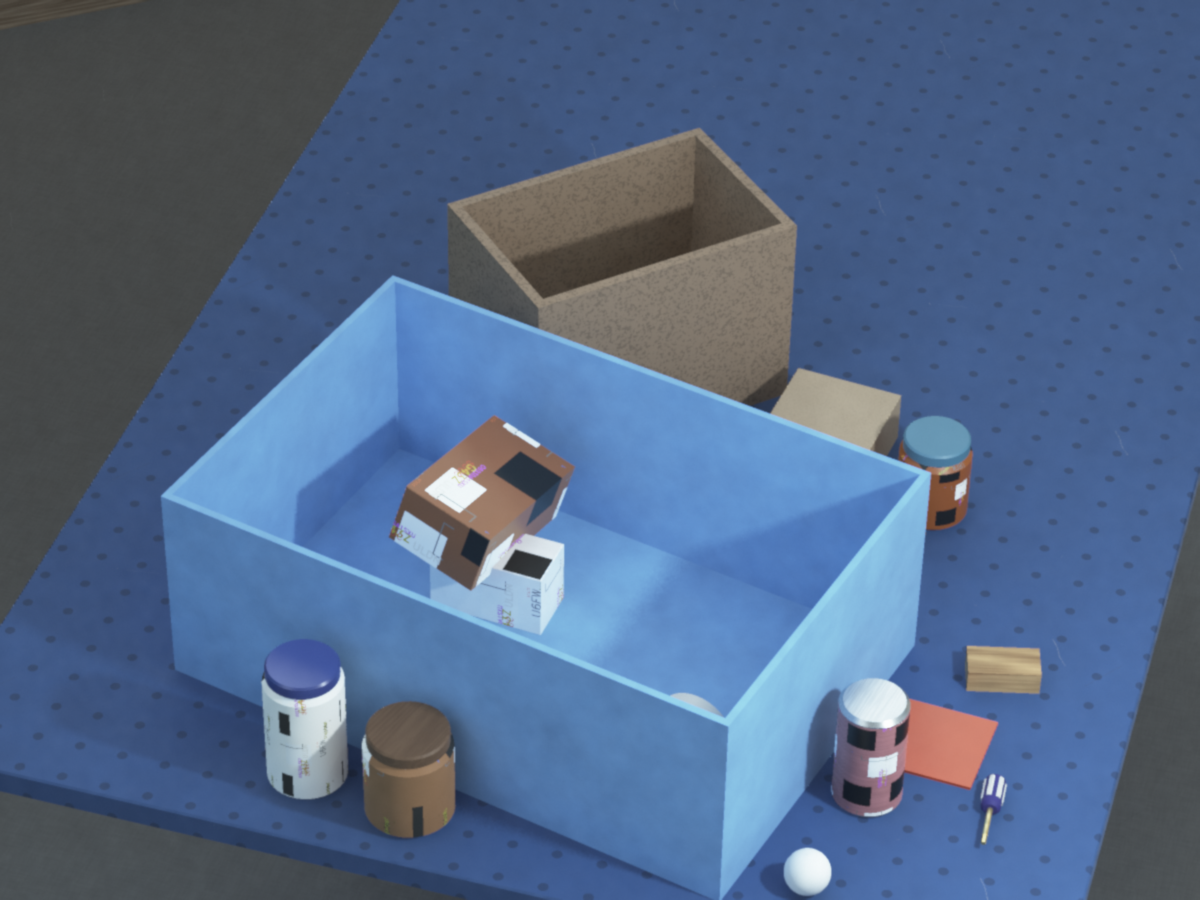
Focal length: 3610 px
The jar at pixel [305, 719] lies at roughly 3.29 meters from the camera.
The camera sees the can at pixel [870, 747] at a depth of 3.30 meters.
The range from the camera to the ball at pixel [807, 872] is 3.25 meters.
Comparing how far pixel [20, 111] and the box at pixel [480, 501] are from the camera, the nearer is the box at pixel [480, 501].
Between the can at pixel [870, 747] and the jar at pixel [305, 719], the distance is 0.52 meters.
